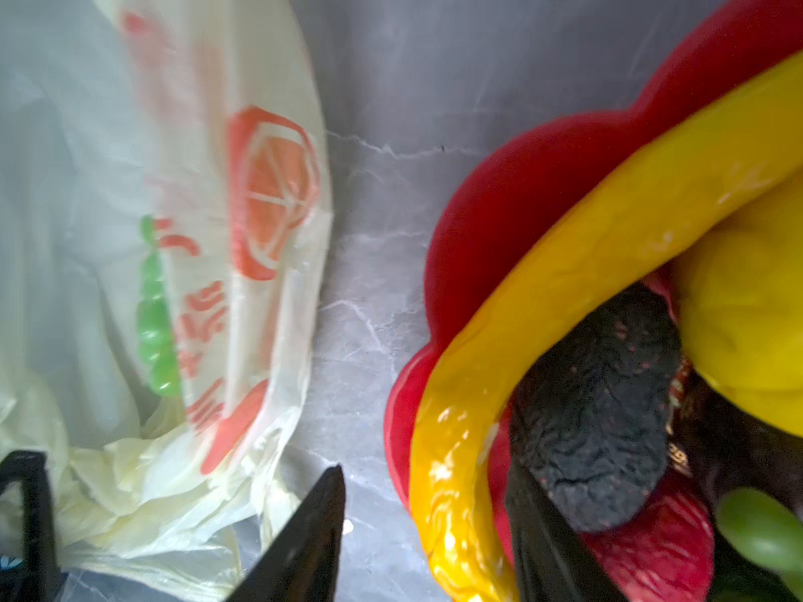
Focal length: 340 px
The hand-frame displacement from the fingertips to the dark avocado at (596, 416) is 5.5 cm right, 0.8 cm up and 1.5 cm forward.
The yellow lemon at (779, 312) sits 9.6 cm from the gripper's fingertips.
